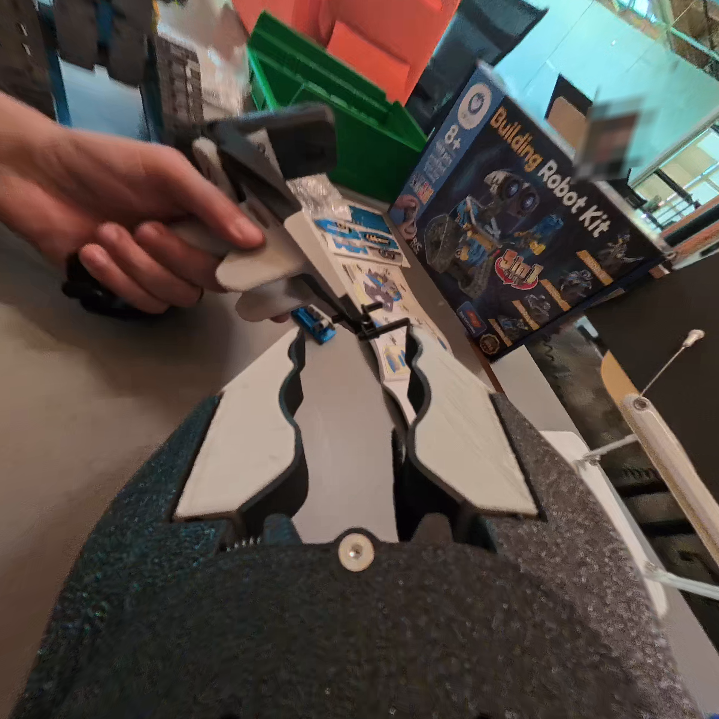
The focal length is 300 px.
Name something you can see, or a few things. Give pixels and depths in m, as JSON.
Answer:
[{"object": "white stand", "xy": [661, 447], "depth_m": 0.275}, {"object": "open instruction booklet", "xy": [373, 280], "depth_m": 0.405}, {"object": "dark kit box", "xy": [525, 241], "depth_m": 0.381}, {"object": "green bin", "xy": [375, 154], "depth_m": 0.471}, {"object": "grey table", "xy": [117, 389], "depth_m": 0.190}]

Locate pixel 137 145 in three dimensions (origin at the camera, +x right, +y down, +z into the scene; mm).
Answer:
(-117, -113, 159)

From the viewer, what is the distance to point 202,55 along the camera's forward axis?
42.3 centimetres

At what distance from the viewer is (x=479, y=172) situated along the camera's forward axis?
404mm

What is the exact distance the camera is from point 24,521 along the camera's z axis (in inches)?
5.62

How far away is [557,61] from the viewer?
11.069 feet

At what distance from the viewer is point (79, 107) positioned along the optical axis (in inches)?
11.55

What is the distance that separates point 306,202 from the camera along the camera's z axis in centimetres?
36.7

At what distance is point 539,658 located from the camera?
0.04m

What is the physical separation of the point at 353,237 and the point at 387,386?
24.7 cm

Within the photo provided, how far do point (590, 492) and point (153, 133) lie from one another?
427 mm

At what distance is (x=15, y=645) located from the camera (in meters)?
0.12

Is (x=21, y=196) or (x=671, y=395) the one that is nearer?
(x=21, y=196)

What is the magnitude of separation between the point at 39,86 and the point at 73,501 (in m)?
0.32

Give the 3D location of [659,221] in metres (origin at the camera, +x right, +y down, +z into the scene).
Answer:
(3.376, -1.550, 3.398)

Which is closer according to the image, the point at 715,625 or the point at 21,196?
the point at 21,196

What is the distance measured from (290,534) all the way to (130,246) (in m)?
0.18

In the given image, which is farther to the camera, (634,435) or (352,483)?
(634,435)
